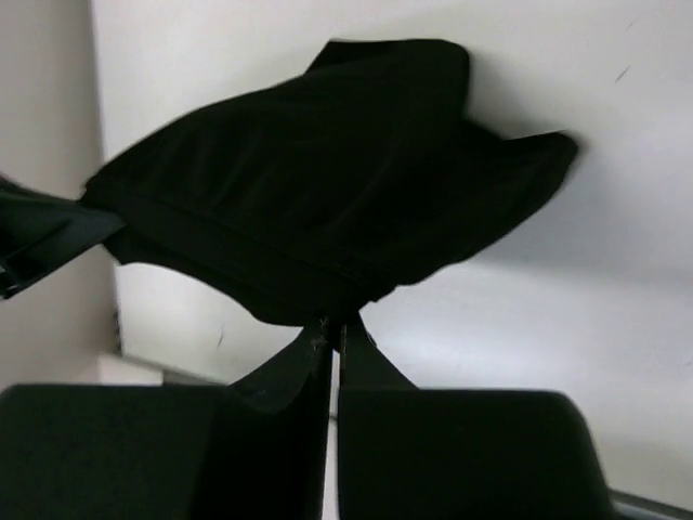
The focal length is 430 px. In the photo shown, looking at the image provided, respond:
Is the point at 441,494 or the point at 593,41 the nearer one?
the point at 441,494

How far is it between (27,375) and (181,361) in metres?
0.27

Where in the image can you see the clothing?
(325, 184)

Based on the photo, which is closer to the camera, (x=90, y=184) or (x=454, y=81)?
(x=90, y=184)

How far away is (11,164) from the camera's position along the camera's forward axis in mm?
662

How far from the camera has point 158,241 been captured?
0.963ft

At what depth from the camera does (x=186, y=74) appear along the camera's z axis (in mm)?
584

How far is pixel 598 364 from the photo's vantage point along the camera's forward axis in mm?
355

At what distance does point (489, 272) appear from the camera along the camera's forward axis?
15.53 inches

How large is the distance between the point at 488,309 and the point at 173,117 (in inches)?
19.93

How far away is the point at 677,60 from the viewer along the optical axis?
30.8 centimetres

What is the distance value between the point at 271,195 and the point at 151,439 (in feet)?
0.86

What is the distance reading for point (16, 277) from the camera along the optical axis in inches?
11.51

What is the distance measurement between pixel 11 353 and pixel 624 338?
839 mm

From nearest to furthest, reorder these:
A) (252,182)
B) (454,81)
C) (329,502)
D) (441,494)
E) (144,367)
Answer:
(441,494), (329,502), (252,182), (454,81), (144,367)

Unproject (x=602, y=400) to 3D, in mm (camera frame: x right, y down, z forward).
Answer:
(209, 121, 356)

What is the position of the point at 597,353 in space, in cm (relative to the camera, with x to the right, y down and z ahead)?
(20.3, 8.1, 35.5)

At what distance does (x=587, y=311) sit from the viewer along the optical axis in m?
0.35
